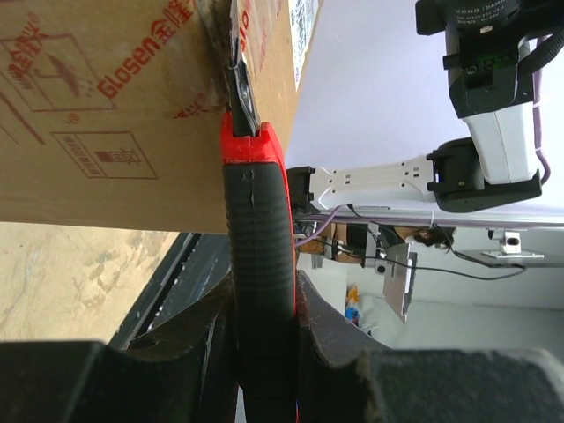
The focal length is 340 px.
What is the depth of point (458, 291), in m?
3.20
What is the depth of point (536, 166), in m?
0.41
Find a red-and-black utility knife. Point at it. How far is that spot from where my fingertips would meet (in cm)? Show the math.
Where the fingertips would meet: pixel (268, 271), depth ≈ 14.8 cm
Red-and-black utility knife: pixel (256, 182), depth ≈ 9.0 cm
Forward = object depth − fingertip depth = 9.0 − 14.8 = -5.8 cm
Right of the fingertips ≈ 0.0 cm
Down from the fingertips ≈ -3.3 cm
Total distance = √(forward² + right² + down²) = √((-5.8)² + 0.0² + (-3.3)²) = 6.7 cm
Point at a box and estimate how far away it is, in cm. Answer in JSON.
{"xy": [115, 90], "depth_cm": 9.4}
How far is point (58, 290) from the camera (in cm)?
26.4
